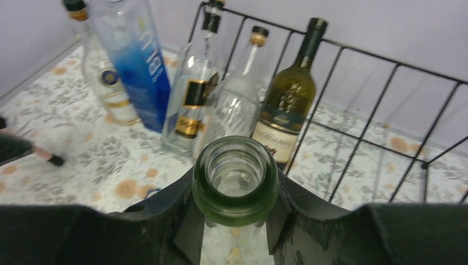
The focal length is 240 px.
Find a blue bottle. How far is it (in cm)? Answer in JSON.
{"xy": [121, 16], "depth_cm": 29.2}
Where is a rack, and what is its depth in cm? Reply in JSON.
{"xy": [341, 46], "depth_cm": 38.0}
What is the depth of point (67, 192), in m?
0.440
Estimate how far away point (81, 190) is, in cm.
44.4
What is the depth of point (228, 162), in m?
0.110
